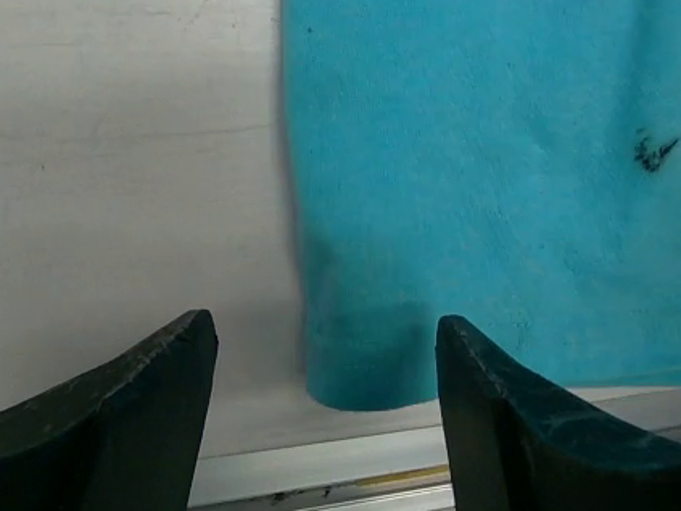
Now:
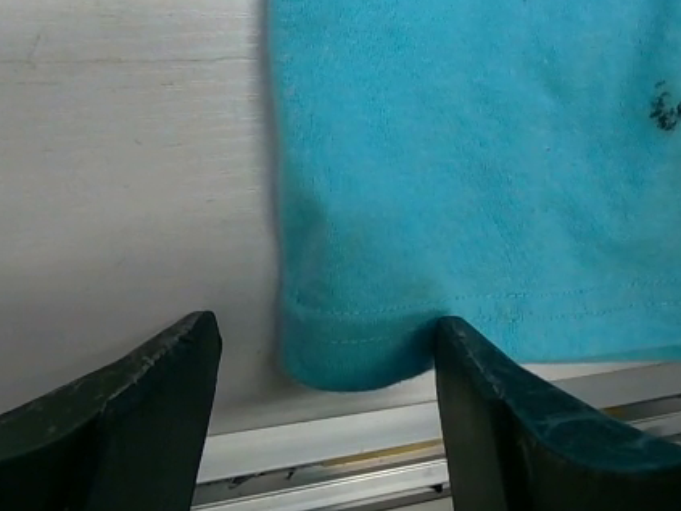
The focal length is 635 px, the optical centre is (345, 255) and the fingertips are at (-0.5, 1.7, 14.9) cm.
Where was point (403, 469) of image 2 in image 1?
[430, 490]
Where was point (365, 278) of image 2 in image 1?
[376, 309]
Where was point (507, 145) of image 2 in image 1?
[503, 190]
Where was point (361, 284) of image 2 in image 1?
[373, 315]
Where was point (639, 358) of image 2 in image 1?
[645, 383]
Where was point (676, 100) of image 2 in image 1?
[658, 144]
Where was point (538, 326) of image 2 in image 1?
[542, 352]
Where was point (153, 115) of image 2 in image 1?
[192, 177]
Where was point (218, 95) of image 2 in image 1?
[245, 159]
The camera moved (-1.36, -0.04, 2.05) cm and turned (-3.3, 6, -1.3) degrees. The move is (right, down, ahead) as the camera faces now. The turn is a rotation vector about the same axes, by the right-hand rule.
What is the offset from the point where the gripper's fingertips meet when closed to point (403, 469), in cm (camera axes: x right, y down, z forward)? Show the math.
Same point in image 1: (430, 490)
Lens distortion: small
With the camera's turn undone = (430, 490) rotated by (3.3, -6, 1.3) degrees = (357, 449)
Disparity in x = 357 - 403 = -46 px
Pixels from centre = 357 - 345 = 12 px
Depth = (focal length * move right - pixels from centre * move ahead) / disparity = (635 * (-1.36) - 12 * 2.05) / (-46) = (-863.6 - 24.6) / (-46) = -888.2 / (-46) = 19.3 cm
Right of the camera = (x - centre x) * depth / focal length = (403 - 345) * 19.3 / 635 = 1.8 cm
Down from the camera = (y - centre y) * depth / focal length = (469 - 255) * 19.3 / 635 = 6.5 cm
Offset = (right, down, depth) - fingertips = (1.8, 6.5, 19.3) - (-0.5, 1.7, 14.9) = (2.3, 4.8, 4.4) cm
Between the fingers? no
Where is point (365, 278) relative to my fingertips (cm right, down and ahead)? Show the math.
Same point in image 1: (376, 309)
Lens distortion: small
With the camera's turn undone = (376, 309) rotated by (3.3, -6, 1.3) degrees = (309, 272)
Disparity in x = 309 - 365 = -56 px
Pixels from centre = 309 - 345 = -36 px
Depth = (focal length * move right - pixels from centre * move ahead) / disparity = (635 * (-1.36) - (-36) * 2.05) / (-56) = (-863.6 - (-73.8)) / (-56) = -789.8 / (-56) = 14.1 cm
Right of the camera = (x - centre x) * depth / focal length = (365 - 345) * 14.1 / 635 = 0.4 cm
Down from the camera = (y - centre y) * depth / focal length = (278 - 255) * 14.1 / 635 = 0.5 cm
Offset = (right, down, depth) - fingertips = (0.4, 0.5, 14.1) - (-0.5, 1.7, 14.9) = (0.9, -1.2, -0.8) cm
Between the fingers? maybe
